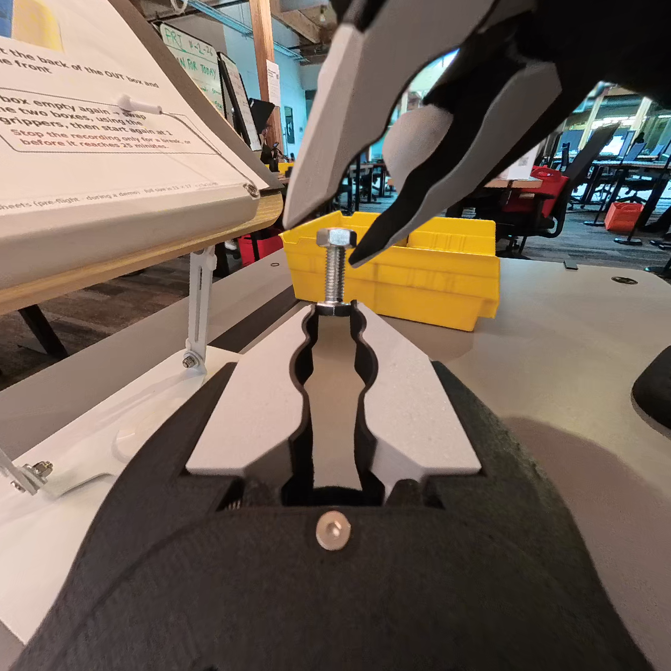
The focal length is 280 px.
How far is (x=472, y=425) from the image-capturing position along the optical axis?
7.2 cm

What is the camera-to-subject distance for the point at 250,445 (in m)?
0.068

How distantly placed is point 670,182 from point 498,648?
6.649 meters

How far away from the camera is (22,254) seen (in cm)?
10.1

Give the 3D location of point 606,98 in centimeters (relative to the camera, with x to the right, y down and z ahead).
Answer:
(474.7, -414.8, 492.4)

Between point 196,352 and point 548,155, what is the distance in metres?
3.890

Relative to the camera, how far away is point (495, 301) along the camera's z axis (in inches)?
12.91

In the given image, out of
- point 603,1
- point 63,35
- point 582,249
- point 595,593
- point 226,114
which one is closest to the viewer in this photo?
point 595,593

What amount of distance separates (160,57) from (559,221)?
8.245 ft

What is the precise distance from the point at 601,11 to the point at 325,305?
0.430 ft

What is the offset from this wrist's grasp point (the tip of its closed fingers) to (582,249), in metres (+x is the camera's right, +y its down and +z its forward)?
(2.677, -0.924, 2.905)

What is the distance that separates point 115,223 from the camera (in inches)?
4.85

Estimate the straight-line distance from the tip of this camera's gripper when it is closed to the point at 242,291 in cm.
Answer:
37.9

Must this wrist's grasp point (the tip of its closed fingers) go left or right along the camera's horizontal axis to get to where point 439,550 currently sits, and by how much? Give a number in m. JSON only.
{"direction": "right", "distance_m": 0.017}

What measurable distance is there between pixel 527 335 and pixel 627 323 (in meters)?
0.153

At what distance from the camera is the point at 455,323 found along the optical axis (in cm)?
36.4

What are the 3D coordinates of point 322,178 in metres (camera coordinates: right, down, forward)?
(-0.005, -0.057, 0.101)

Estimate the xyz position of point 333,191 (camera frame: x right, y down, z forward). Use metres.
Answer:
(-0.001, -0.053, 0.104)

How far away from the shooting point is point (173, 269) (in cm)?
267.8

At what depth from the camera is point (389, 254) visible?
0.344 m

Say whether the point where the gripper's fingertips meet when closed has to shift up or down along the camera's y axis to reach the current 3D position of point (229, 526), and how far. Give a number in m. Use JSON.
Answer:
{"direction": "down", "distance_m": 0.049}

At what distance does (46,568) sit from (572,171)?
2.820 meters

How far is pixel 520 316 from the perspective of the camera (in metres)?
0.399

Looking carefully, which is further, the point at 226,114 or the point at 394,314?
the point at 226,114

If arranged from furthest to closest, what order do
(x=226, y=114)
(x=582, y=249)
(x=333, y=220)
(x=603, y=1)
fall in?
(x=582, y=249) → (x=226, y=114) → (x=333, y=220) → (x=603, y=1)

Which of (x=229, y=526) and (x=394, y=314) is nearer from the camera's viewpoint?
(x=229, y=526)

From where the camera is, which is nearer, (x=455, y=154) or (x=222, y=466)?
(x=222, y=466)
